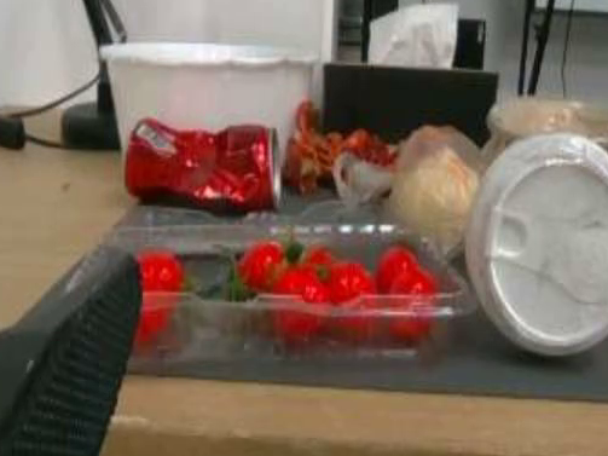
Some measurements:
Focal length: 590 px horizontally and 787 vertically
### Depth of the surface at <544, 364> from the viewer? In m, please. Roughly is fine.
0.28 m

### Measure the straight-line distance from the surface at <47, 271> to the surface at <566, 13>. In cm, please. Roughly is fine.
254 cm

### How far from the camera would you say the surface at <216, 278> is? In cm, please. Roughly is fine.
33 cm

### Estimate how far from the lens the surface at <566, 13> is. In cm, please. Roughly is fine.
244 cm

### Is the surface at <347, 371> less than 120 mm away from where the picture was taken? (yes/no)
no

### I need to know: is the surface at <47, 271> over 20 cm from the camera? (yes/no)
yes

